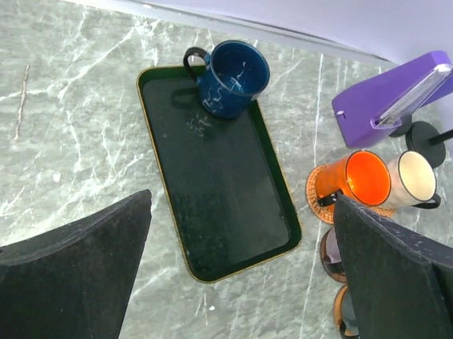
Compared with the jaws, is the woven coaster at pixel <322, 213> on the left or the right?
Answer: Right.
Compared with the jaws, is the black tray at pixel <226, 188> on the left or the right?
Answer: Left.
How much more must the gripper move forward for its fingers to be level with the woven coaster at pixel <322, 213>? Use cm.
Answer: 18.6cm.
